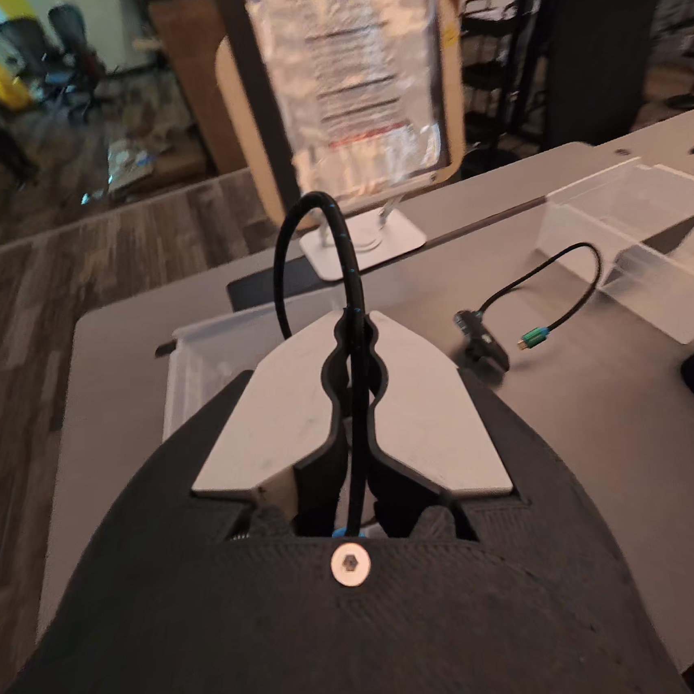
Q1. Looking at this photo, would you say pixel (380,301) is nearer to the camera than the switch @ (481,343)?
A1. no

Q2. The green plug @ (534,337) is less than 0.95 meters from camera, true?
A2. yes

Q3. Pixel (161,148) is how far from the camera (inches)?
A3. 103.8 inches from the camera.

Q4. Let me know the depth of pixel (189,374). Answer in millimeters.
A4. About 426 millimeters from the camera.

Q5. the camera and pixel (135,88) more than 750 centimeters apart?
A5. no

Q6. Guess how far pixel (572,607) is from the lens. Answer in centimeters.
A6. The depth is 4.5 centimeters.

